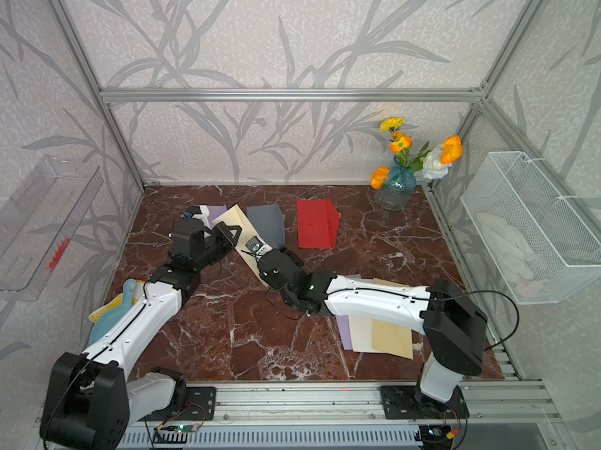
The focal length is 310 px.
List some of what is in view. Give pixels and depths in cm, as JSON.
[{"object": "pale yellow envelope", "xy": [233, 217], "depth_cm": 84.6}, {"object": "red envelope", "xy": [318, 220], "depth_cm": 112.3}, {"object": "lilac envelope with gold seal", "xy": [213, 215], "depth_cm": 79.1}, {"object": "grey envelope with gold seal", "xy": [268, 221], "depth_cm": 112.0}, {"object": "left green circuit board", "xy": [178, 428], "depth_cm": 71.6}, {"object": "horizontal aluminium frame bar", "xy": [108, 96], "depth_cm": 95.0}]
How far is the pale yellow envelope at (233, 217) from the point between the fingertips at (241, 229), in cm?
4.5
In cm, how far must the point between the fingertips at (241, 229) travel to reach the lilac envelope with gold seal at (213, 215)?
8.7
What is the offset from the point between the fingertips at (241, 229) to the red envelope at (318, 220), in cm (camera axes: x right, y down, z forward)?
24.8, -1.4, 29.8
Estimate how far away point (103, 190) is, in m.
1.027
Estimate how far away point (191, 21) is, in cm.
82.4
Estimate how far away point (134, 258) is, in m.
1.024
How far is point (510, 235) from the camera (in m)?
0.802
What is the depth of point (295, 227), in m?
1.100
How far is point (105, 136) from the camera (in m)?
1.034
